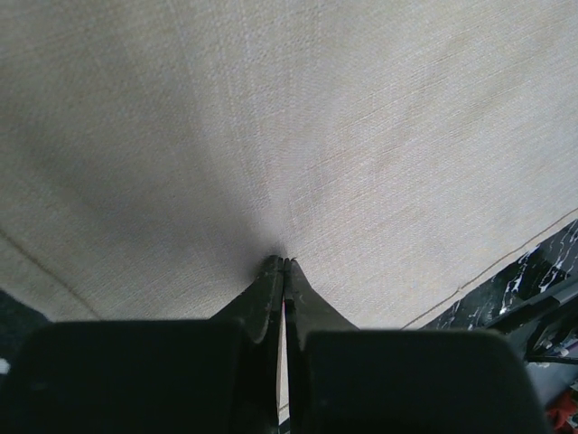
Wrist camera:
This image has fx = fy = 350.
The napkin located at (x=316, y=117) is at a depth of 12.8 cm.
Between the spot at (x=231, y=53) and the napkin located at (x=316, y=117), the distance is 3.8 cm.
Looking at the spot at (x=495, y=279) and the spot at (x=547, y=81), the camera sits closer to the spot at (x=547, y=81).
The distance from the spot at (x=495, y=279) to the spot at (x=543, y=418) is 28.6 cm.
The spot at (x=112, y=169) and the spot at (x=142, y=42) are 3.8 cm apart.
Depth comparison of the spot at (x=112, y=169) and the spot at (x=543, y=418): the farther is the spot at (x=112, y=169).
